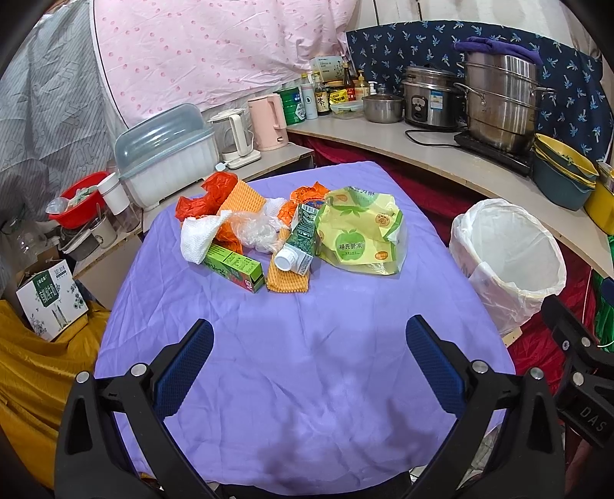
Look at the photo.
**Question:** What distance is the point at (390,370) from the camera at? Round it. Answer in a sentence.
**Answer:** In this image, the depth of the point at (390,370) is roughly 24 centimetres.

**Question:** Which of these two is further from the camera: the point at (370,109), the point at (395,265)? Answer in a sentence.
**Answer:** Of the point at (370,109) and the point at (395,265), the more distant from the viewpoint is the point at (370,109).

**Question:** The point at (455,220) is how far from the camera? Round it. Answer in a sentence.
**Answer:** The point at (455,220) lies at roughly 40 centimetres from the camera.

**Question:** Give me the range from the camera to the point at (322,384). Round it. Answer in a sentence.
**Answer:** The point at (322,384) sits 25 centimetres from the camera.

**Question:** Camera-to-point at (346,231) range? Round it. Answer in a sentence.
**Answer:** From the lens, the point at (346,231) is about 35 centimetres away.

